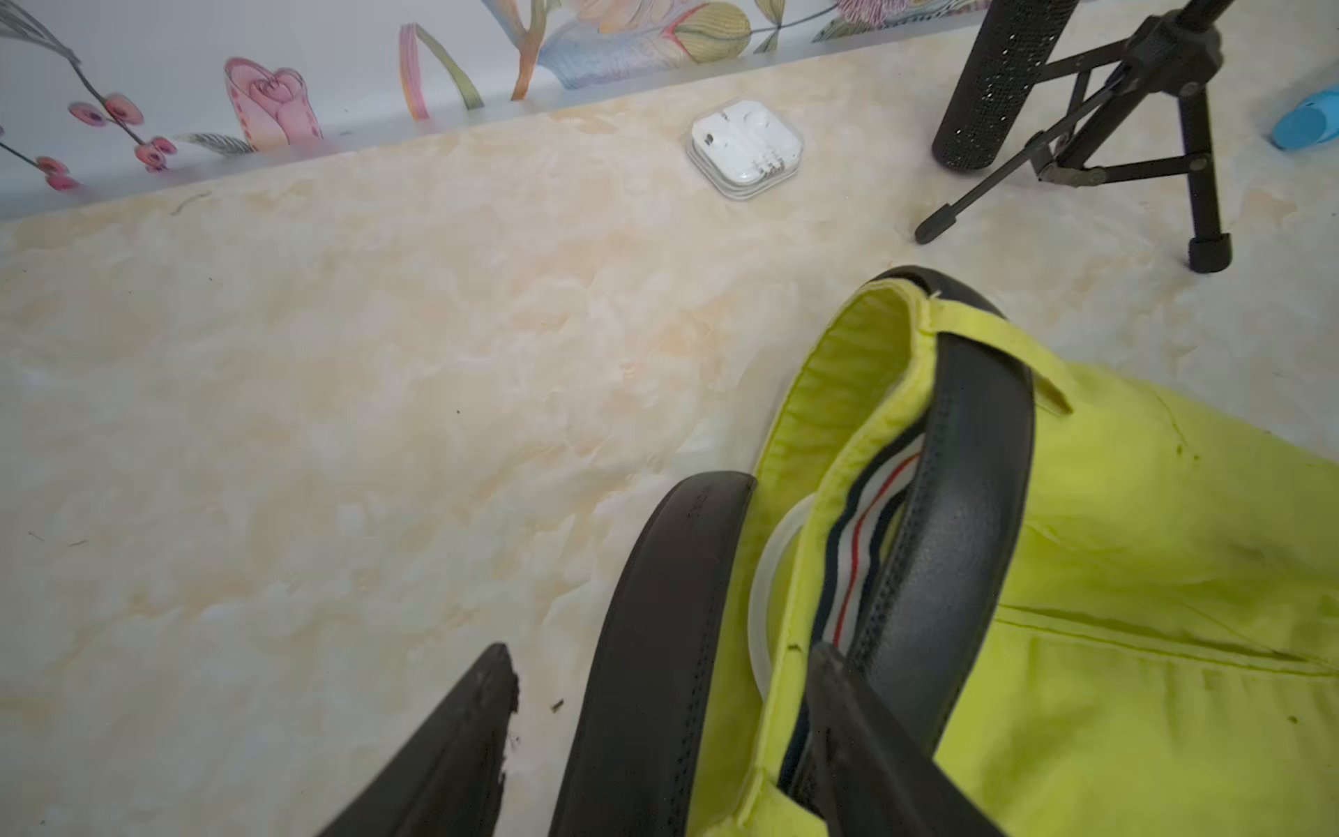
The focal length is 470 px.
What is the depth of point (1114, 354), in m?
0.255
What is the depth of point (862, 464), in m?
0.136
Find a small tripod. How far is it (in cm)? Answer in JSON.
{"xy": [1169, 59], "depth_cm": 21.8}
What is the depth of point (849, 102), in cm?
32.9
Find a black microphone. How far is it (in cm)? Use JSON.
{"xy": [1020, 27], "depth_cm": 23.8}
